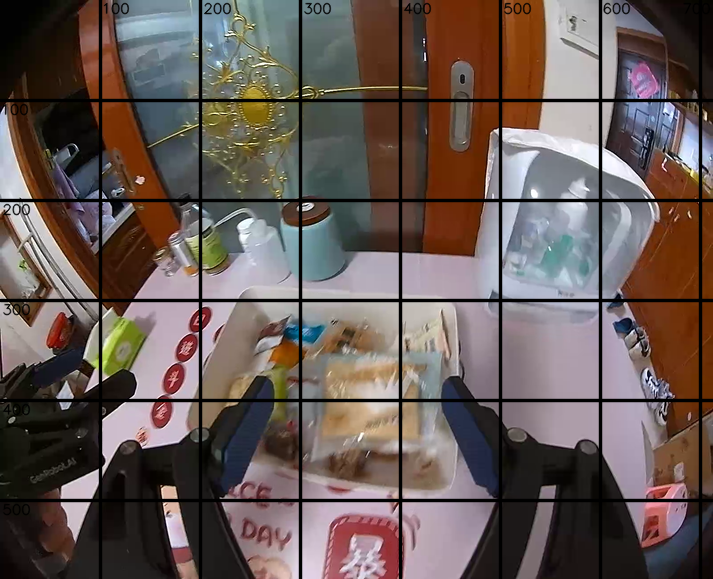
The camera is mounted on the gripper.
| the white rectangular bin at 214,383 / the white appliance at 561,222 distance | 521 mm. |
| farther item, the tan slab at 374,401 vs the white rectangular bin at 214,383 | The white rectangular bin. |
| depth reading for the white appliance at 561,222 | 282 mm. |
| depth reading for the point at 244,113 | 371 mm. |
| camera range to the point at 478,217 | 471 mm. |
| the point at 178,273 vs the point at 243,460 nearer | The point at 243,460. |
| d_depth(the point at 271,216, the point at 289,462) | 277 mm. |
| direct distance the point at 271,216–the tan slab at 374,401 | 466 mm. |
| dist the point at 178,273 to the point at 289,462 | 556 mm. |
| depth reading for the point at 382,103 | 355 mm. |
